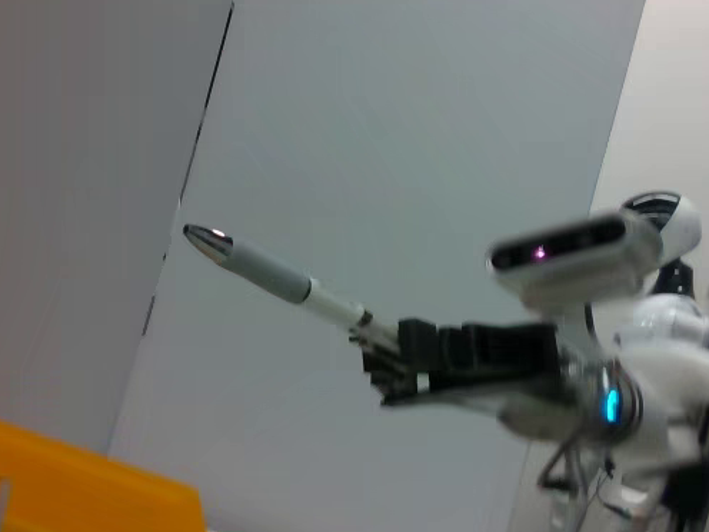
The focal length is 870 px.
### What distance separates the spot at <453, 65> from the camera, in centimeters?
87 centimeters or so.

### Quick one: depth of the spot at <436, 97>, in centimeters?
That's 87 centimeters.

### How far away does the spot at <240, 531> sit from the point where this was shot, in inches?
It's 34 inches away.

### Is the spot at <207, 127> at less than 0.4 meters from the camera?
No.

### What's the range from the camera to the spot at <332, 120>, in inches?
About 35 inches.

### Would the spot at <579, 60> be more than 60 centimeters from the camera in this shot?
Yes.

